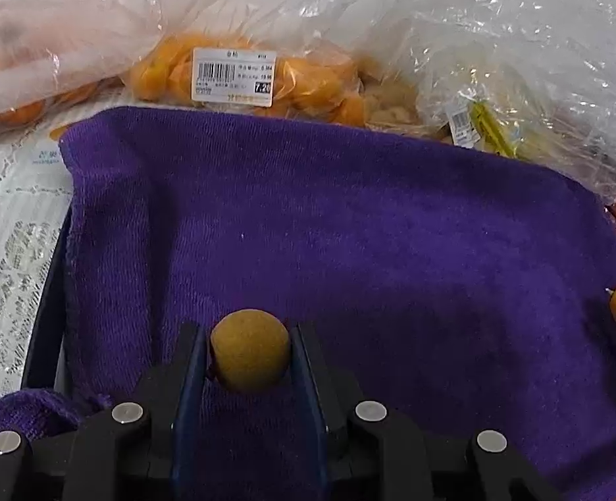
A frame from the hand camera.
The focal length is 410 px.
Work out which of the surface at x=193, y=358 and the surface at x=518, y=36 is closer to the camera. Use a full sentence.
Between the surface at x=193, y=358 and the surface at x=518, y=36, the one more in the foreground is the surface at x=193, y=358.

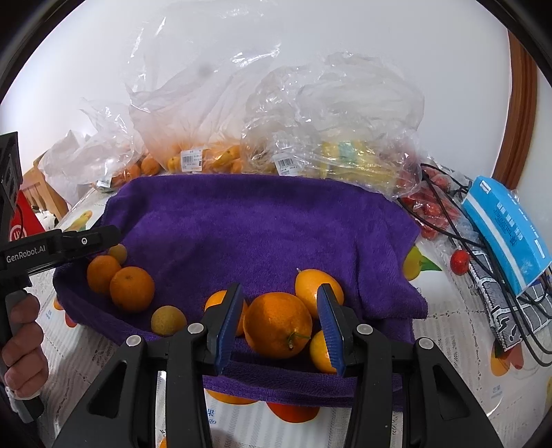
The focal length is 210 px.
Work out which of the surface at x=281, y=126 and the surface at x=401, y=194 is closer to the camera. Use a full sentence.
Between the surface at x=281, y=126 and the surface at x=401, y=194, the one more in the foreground is the surface at x=401, y=194.

